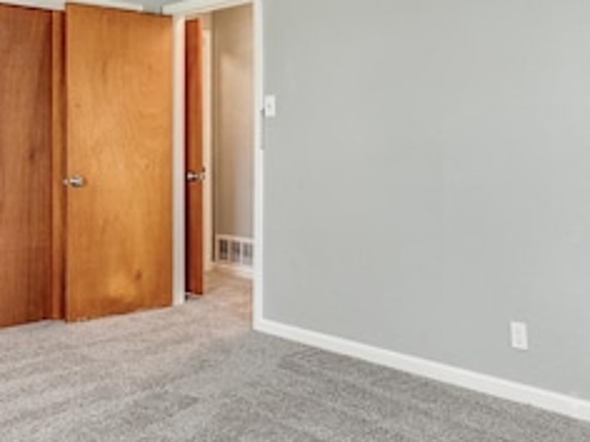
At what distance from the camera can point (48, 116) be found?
4.59 m

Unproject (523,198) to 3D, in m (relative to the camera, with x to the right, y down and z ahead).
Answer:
(1.00, -0.12, 3.44)

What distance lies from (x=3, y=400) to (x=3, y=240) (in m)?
1.45

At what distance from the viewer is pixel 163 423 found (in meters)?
3.08

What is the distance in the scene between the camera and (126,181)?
4.80 m

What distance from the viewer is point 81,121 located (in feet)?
14.8

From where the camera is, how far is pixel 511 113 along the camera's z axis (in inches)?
136

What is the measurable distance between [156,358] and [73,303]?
0.94m

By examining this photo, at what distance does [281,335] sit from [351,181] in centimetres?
107

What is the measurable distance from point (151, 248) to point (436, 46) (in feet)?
7.84

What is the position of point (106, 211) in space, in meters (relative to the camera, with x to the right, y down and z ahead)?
(-1.26, -0.07, 4.70)

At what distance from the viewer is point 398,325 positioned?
3958 mm

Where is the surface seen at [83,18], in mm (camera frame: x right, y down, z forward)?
(-1367, -1303, 4431)

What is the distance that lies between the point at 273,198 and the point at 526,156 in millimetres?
1594

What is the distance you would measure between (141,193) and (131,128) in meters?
0.45

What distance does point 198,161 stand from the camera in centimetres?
567

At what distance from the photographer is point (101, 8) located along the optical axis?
14.8 feet

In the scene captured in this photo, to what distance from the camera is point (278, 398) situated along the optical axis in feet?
11.3
